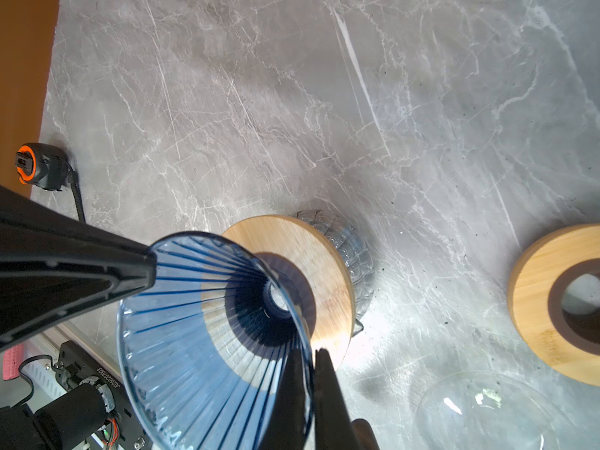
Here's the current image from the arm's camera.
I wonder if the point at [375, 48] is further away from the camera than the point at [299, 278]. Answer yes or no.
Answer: yes
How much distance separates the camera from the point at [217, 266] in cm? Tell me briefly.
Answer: Roughly 13.5 cm.
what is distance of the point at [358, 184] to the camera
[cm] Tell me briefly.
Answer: The point at [358, 184] sits about 23.0 cm away.
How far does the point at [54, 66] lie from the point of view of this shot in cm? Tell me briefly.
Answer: 38.1 cm, roughly.
